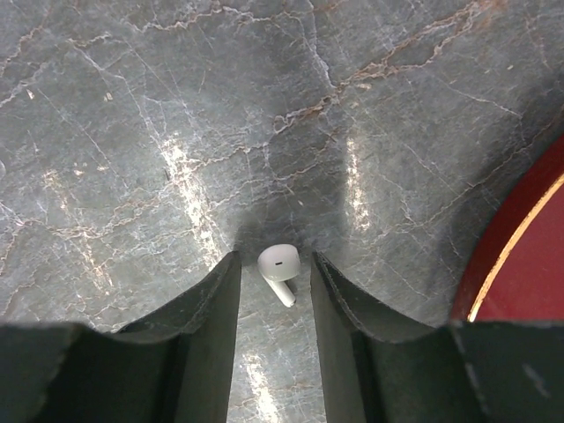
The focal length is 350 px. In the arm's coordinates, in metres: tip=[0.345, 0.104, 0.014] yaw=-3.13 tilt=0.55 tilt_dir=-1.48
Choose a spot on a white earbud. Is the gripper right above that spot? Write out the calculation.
White earbud: at (278, 260)
Where the gripper would land: (275, 260)
Gap right in the picture ≈ 0.002 m
Gap up in the picture ≈ 0.001 m
Picture right, in the arm's axes = (cos(yaw), sin(yaw)) = (cos(-3.13), sin(-3.13)) = (-1.000, -0.012)
Picture up, in the arm's axes = (-sin(yaw), cos(yaw)) = (0.012, -1.000)
Move = gap right * picture right + gap up * picture up = 0.002 * (-1.000, -0.012) + 0.001 * (0.012, -1.000) = (-0.002, -0.001) m
Goal = tip + move = (0.345, 0.104) + (-0.002, -0.001) = (0.343, 0.103) m
Length of the move = sqrt((-0.002)^2 + (-0.001)^2) = 0.002 m
Lined up (within 0.02 m)? 0.002 < 0.02, so yes
